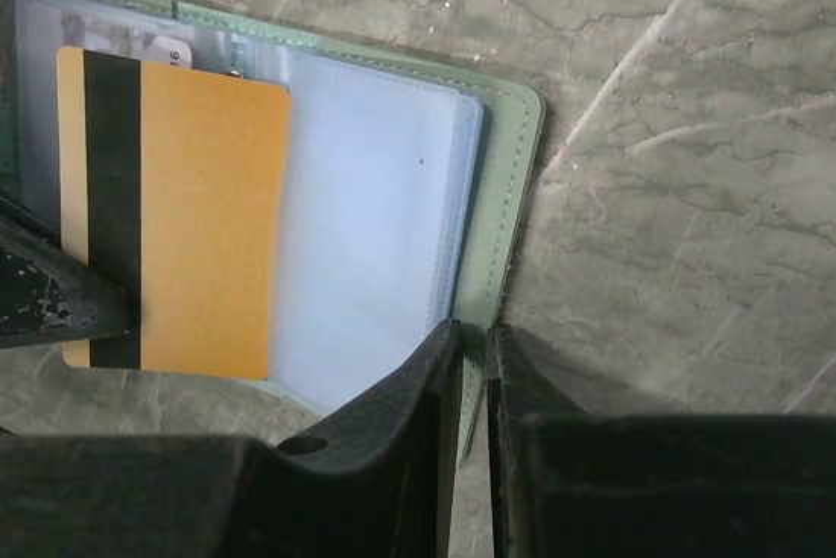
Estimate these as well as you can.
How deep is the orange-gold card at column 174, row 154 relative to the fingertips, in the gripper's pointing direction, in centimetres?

3.3

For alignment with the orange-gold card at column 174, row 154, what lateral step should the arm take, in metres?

left: 0.078

